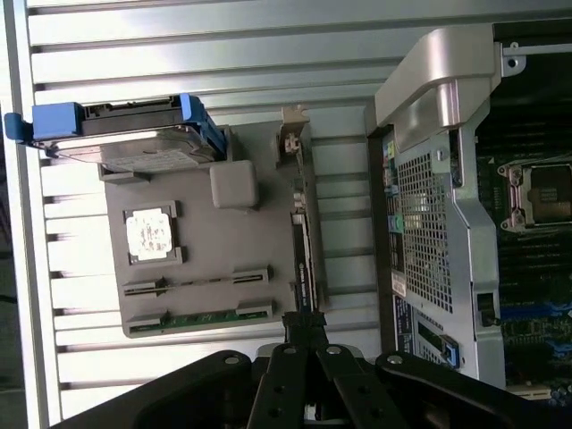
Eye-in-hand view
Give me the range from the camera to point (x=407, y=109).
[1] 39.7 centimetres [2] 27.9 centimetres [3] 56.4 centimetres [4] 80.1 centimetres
[2]
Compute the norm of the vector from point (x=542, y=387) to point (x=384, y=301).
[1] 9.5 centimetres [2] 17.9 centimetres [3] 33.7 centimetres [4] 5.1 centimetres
[2]
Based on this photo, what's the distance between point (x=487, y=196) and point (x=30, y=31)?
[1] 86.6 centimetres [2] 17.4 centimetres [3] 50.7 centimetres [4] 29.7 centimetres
[3]
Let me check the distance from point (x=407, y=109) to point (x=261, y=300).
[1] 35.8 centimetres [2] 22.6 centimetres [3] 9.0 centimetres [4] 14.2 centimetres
[2]
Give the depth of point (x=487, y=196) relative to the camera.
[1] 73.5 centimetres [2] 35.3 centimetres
[2]
